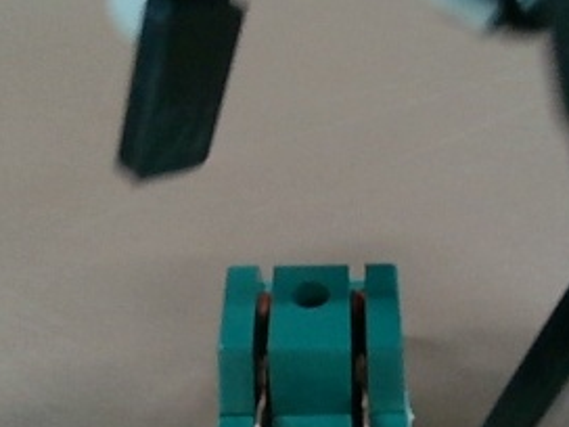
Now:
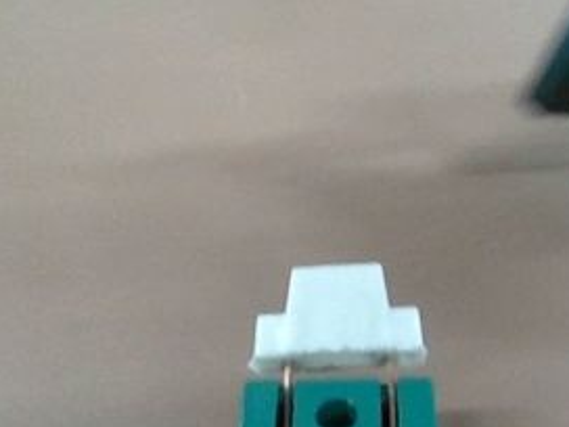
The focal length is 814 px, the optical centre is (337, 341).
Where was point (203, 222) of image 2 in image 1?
hidden
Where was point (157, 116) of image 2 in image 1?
hidden
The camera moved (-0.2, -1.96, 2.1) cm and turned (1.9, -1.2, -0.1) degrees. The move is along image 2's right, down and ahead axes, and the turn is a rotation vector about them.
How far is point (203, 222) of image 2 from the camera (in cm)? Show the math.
In image 1: hidden, so can't triangulate
Depth ≈ 29.0 cm
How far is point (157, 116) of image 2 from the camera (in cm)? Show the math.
In image 1: hidden, so can't triangulate
Depth ≈ 34.3 cm
